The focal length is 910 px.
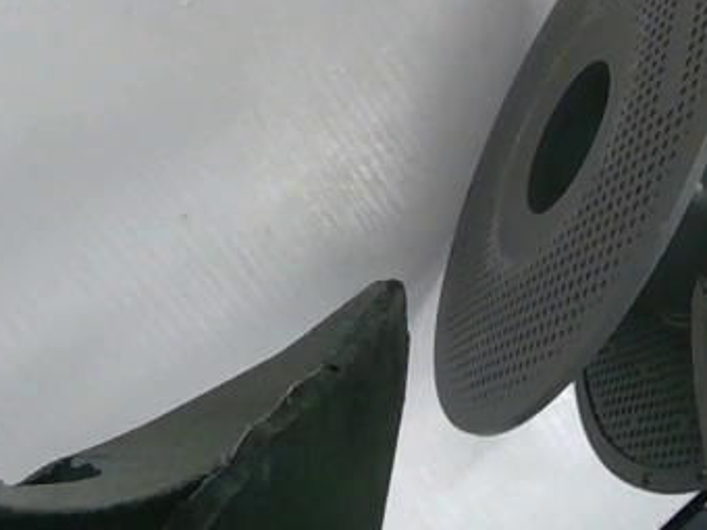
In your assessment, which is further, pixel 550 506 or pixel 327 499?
pixel 550 506

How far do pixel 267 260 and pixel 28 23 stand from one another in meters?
0.122

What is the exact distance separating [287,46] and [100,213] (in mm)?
94

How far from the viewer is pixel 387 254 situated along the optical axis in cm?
38.2

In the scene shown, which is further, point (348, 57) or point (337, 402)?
point (348, 57)

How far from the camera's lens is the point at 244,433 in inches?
3.52

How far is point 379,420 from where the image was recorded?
0.127 metres

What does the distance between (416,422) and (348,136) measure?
0.402 feet

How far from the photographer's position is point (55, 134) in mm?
362

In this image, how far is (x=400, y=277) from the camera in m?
0.383

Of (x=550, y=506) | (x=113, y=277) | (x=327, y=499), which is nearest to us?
(x=327, y=499)

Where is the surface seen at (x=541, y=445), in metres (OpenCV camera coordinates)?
(0.083, 0.080, 0.397)

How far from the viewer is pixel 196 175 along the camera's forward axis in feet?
1.212

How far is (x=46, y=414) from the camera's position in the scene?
1.208 feet

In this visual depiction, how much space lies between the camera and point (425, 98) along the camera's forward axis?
380mm

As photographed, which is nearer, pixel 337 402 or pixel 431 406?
pixel 337 402

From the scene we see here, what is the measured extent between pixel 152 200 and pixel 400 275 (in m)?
0.100

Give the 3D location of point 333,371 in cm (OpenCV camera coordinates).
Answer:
(-0.2, 1.2, 10.5)

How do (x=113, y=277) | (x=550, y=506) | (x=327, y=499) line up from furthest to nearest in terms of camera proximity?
(x=550, y=506), (x=113, y=277), (x=327, y=499)

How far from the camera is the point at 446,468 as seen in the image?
391mm

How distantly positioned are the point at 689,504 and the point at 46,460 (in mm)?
274

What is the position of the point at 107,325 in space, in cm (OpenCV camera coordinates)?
(-8.9, 2.2, 36.9)

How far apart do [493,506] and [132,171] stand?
0.202 metres
